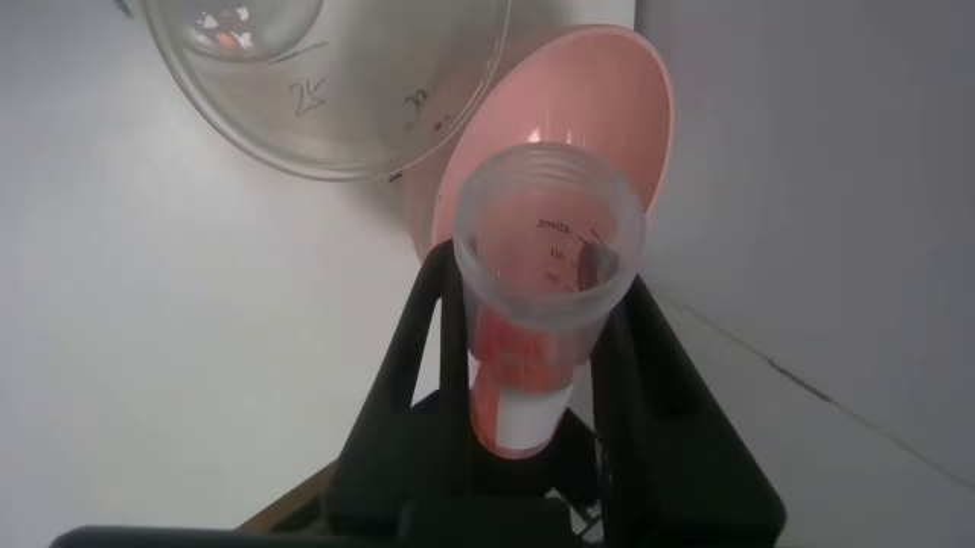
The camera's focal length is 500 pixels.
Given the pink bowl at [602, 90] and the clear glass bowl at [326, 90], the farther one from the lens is the pink bowl.
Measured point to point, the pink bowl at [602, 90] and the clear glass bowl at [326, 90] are 13.6 cm apart.
